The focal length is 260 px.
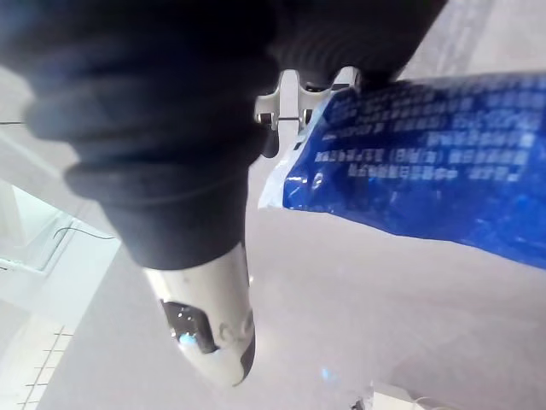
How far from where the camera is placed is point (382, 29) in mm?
51

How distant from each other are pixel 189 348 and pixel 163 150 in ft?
0.27

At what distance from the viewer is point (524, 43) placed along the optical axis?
0.866ft

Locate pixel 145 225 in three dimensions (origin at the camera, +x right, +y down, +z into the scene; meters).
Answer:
(-0.027, 0.002, 0.057)

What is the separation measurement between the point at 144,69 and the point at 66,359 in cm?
122.9

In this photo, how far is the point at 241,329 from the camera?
0.341 ft

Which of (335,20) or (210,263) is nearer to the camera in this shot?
(335,20)

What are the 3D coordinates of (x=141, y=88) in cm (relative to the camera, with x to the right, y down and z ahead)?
(-2.2, -2.2, 4.5)

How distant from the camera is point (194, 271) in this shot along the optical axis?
0.07 meters

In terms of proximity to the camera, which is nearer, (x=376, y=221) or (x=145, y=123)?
(x=145, y=123)

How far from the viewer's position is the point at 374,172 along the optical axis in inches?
2.66

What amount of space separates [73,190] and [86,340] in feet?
3.68

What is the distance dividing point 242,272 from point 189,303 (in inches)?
0.95

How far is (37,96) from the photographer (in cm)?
5.2

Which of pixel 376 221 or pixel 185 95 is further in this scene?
pixel 376 221

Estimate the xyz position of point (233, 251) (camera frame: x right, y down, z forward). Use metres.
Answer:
(-0.011, 0.012, 0.084)

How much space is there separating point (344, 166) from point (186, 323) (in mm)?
77

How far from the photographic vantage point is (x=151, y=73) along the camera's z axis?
45 mm

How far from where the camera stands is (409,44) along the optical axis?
5.8 cm

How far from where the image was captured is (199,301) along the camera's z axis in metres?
0.09
